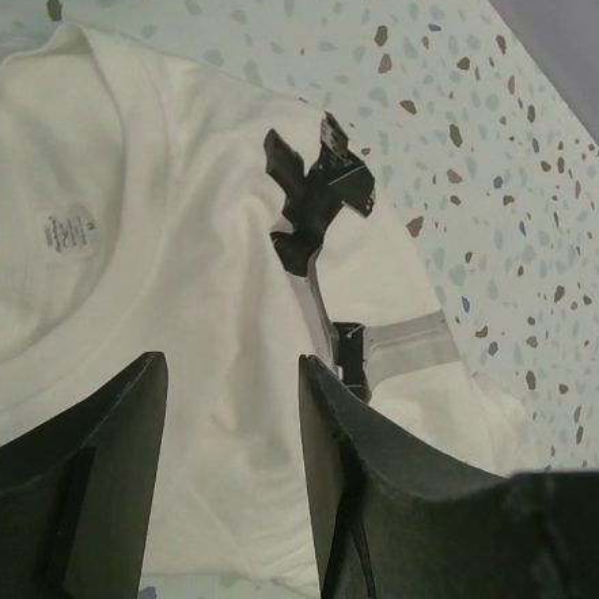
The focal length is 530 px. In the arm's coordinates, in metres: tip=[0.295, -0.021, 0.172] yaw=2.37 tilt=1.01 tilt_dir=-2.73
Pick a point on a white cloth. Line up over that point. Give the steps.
White cloth: pixel (122, 143)
Going straight down, the gripper lands at: (83, 337)
Offset right in the image ≈ 0.016 m
Offset up in the image ≈ 0.108 m
Image right, in the arm's axes = (cos(yaw), sin(yaw)) = (cos(2.37), sin(2.37)) = (-0.717, 0.697)
Image up, in the arm's axes = (-sin(yaw), cos(yaw)) = (-0.697, -0.717)
Move = offset right * image right + offset up * image up = 0.016 * (-0.717, 0.697) + 0.108 * (-0.697, -0.717) = (-0.087, -0.066) m
New position = tip + move = (0.295, -0.021) + (-0.087, -0.066) = (0.208, -0.087) m
Length of the move = sqrt((-0.087)^2 + (-0.066)^2) = 0.109 m
Already lined up (within 0.02 m)? 0.109 >= 0.02, so no
